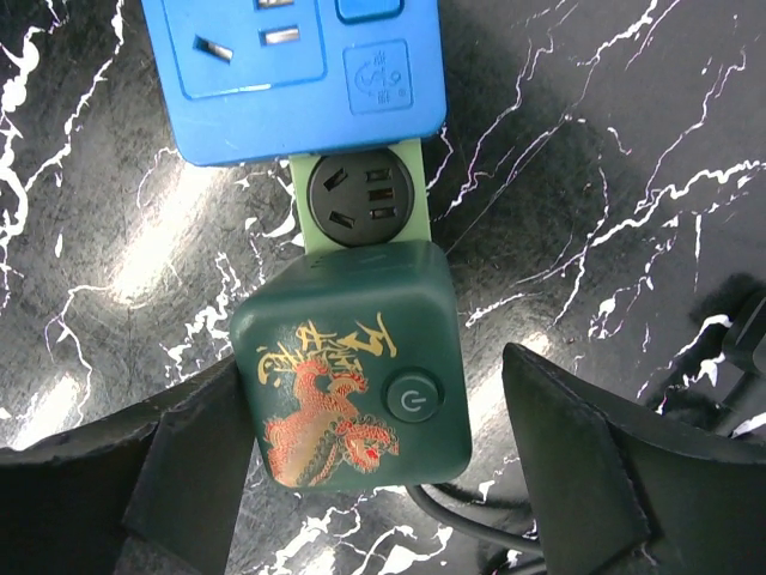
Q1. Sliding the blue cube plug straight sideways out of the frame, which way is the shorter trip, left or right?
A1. left

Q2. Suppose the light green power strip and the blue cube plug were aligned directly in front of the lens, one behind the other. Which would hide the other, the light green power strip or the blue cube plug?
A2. the blue cube plug

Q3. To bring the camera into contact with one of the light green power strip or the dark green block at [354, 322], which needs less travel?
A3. the dark green block

